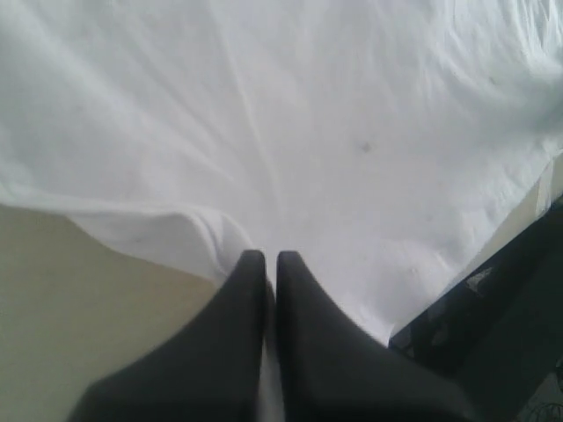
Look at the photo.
Q1. Estimate the distance between the camera and the spot at pixel (248, 156).
A. 184 mm B. 100 mm C. 30 mm D. 55 mm
A1. A

Q2. Work out how far the spot at pixel (278, 184) is from the camera's viewpoint.
A. 193 mm B. 120 mm
A2. A

Q3. From where this photo was taken, how far away is the spot at pixel (69, 369)?
A. 44 mm B. 81 mm C. 149 mm
A3. C

Q4. what depth is the spot at pixel (148, 108) at
A. 158 mm B. 284 mm
A4. A

Q5. Of the spot at pixel (508, 374) and the spot at pixel (445, 84), which sits deeper in the scene?
A. the spot at pixel (508, 374) B. the spot at pixel (445, 84)
A5. A

Q6. What distance is the spot at pixel (464, 196) from the camera at?
A. 471 mm B. 276 mm C. 162 mm
A6. B

Q7. How long would a straight line from the spot at pixel (148, 108) to the spot at pixel (278, 184) be?
A. 65 mm B. 42 mm
A7. A

Q8. Compute the norm of the vector from the spot at pixel (69, 369) to the spot at pixel (248, 156).
A. 102 mm B. 159 mm
A8. A

